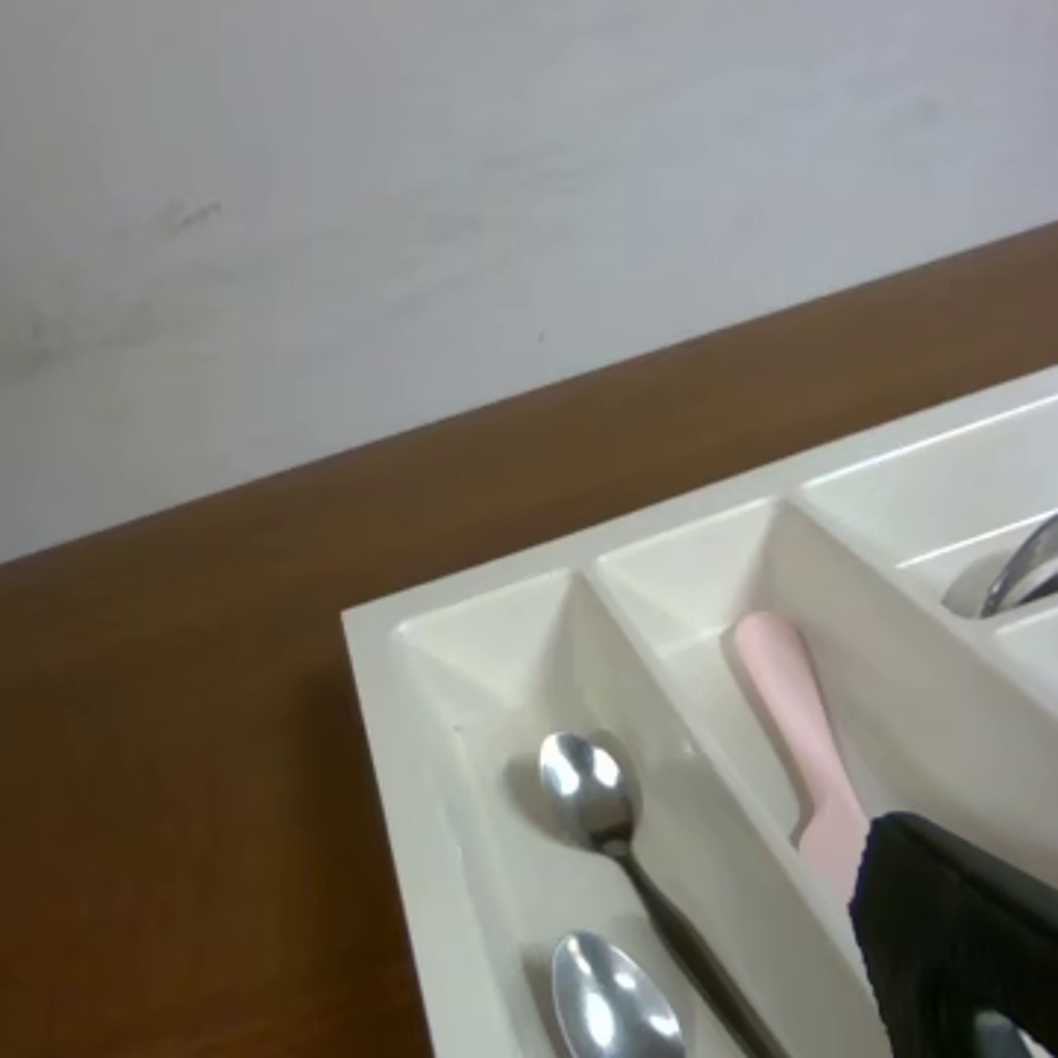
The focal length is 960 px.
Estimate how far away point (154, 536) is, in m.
0.60
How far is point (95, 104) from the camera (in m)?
0.52
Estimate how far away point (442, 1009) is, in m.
0.22
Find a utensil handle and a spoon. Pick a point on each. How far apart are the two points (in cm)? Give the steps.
Utensil handle: pixel (674, 924), depth ≈ 27.2 cm
Spoon: pixel (601, 997), depth ≈ 23.9 cm
Offset across the image ≈ 2.8 cm
Depth offset = 27.2 - 23.9 = 3.3 cm
Distance = √(offset across the image² + depth offset²) = √(2.8² + 3.3²) = 4.3 cm
